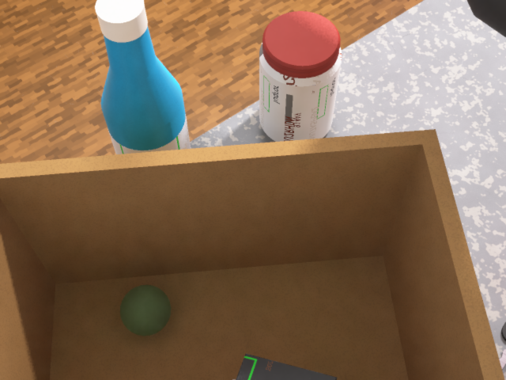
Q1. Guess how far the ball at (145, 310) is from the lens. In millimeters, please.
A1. 525

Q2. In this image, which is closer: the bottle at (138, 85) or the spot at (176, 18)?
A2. bottle at (138, 85)

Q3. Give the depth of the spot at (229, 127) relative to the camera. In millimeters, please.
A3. 662

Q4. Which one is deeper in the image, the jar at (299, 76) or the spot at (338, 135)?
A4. spot at (338, 135)

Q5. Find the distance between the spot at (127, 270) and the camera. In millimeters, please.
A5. 568

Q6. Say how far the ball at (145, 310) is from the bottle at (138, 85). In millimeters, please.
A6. 173

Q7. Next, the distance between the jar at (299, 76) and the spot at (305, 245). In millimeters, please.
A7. 138

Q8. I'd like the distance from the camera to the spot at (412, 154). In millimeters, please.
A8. 455

